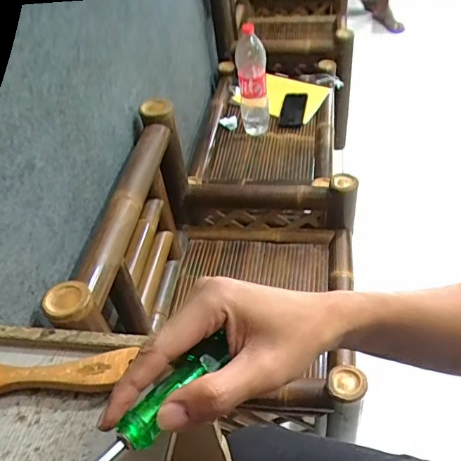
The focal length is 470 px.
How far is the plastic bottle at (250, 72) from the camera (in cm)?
134.8
